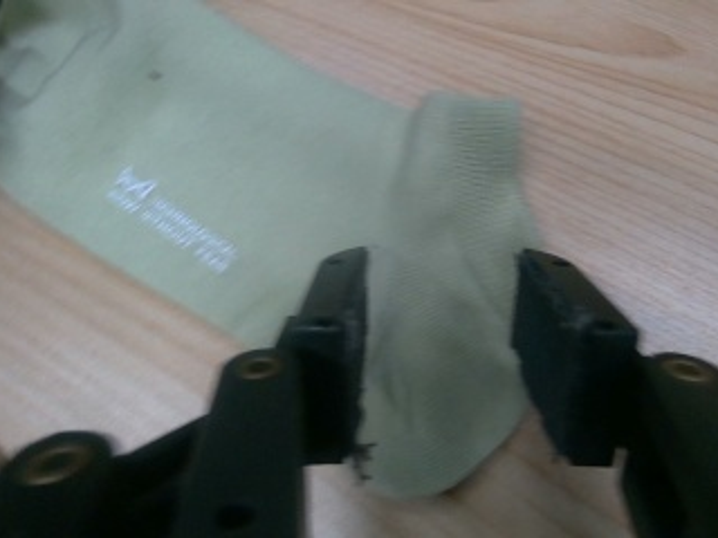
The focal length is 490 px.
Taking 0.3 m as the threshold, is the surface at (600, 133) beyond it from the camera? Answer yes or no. no
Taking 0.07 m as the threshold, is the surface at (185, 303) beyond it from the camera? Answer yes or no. yes
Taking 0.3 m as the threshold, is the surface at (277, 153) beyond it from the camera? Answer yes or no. no
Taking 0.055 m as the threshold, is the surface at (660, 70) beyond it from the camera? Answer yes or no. yes
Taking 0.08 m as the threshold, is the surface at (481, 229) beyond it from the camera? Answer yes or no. yes
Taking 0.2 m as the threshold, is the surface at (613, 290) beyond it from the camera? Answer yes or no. no
